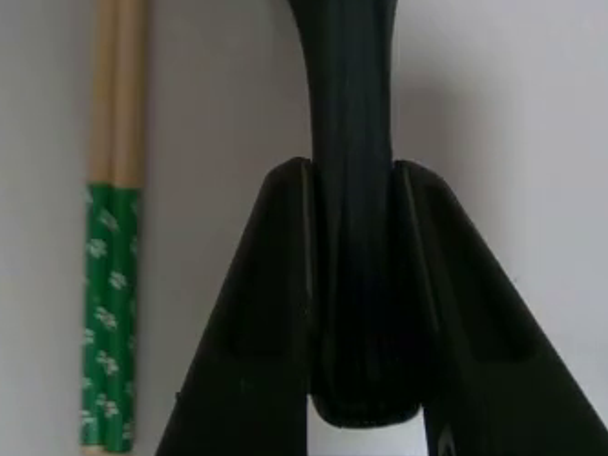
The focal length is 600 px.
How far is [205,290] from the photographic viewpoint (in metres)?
0.190

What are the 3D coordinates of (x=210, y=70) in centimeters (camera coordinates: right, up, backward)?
(-2.9, 4.9, -18.2)

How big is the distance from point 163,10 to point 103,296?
0.090 m

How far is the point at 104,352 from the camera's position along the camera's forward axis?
7.40 inches

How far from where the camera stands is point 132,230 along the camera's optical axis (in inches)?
7.32

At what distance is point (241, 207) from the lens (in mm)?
186

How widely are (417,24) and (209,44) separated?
64 mm

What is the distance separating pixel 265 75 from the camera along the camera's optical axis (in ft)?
0.597

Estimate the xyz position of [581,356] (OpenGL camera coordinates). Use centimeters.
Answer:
(8.1, -3.7, -17.4)

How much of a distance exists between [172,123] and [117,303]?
0.059 metres

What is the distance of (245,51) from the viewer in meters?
0.181

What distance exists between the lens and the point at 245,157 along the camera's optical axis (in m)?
0.185

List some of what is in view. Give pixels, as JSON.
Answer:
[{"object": "black utensil handle", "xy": [340, 68]}]

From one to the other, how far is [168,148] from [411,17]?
0.084m

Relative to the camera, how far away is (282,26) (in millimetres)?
179
